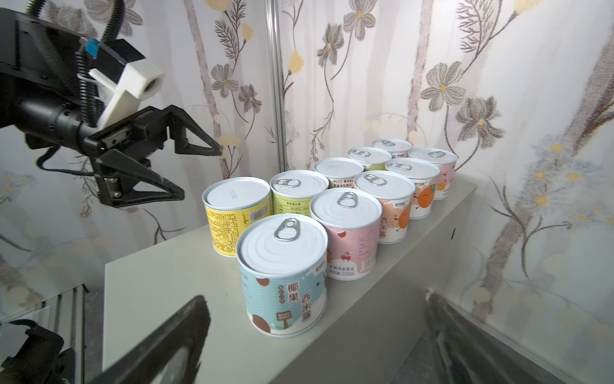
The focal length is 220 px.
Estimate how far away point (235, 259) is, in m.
0.249
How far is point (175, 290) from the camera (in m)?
0.212
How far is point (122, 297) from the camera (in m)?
0.205
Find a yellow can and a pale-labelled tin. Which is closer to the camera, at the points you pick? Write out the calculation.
Yellow can: at (237, 199), depth ~ 24.4 cm
Pale-labelled tin: at (282, 245), depth ~ 17.8 cm
Compare the depths: 17.8 < 24.4
Closer: pale-labelled tin
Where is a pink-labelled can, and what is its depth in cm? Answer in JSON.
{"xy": [346, 210], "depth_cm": 22.7}
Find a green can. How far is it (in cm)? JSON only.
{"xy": [295, 186], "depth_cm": 27.3}
